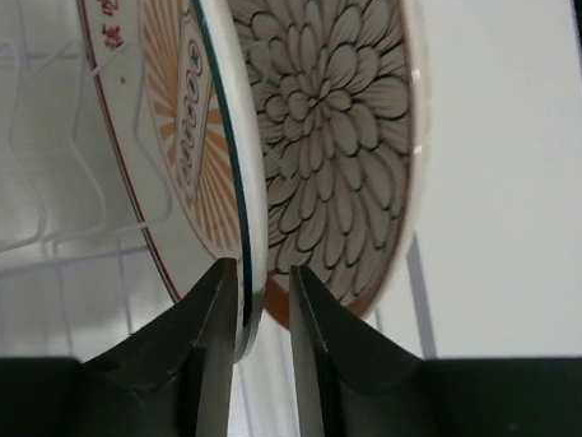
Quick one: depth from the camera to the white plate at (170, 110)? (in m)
0.196 m

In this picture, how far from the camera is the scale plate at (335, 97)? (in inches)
6.5 in

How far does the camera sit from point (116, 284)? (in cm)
28.7 cm

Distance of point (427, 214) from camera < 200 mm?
no

